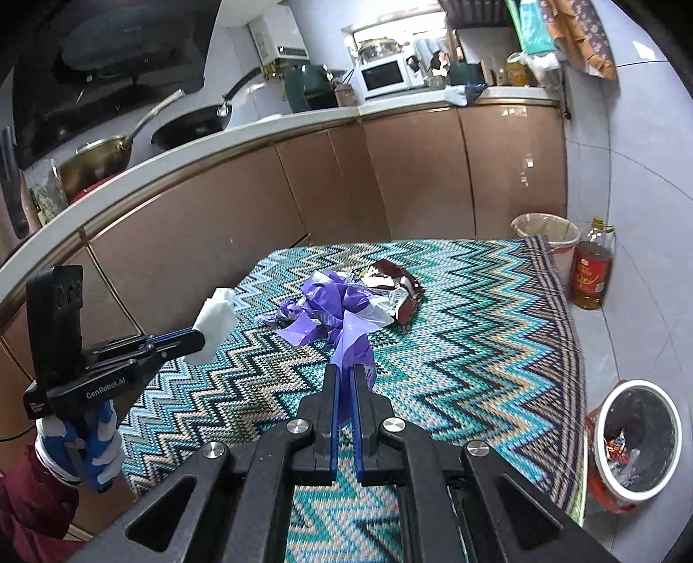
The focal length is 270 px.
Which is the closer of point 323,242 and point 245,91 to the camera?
point 323,242

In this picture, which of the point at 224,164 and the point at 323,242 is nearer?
the point at 224,164

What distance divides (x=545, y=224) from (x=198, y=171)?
3.856ft

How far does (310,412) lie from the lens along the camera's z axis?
0.084m

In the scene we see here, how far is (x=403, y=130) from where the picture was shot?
3.430 feet

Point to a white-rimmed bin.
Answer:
(634, 442)

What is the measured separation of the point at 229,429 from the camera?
25.2 centimetres

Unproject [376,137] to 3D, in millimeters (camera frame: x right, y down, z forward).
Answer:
(140, -662, 1120)

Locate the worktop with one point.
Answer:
(480, 349)

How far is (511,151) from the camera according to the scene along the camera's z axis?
0.868 meters

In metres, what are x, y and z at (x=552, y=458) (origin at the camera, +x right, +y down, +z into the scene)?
(0.167, 0.135, 0.133)

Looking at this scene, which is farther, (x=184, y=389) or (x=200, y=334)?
(x=184, y=389)

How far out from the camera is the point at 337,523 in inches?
5.84

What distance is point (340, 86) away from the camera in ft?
4.106

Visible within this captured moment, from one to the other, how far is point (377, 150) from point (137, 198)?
1.037 metres

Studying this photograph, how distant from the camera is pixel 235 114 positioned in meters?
1.148

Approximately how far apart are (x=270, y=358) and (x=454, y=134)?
109.4cm

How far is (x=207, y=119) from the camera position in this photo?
2.332 ft

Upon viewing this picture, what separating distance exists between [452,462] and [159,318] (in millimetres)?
571
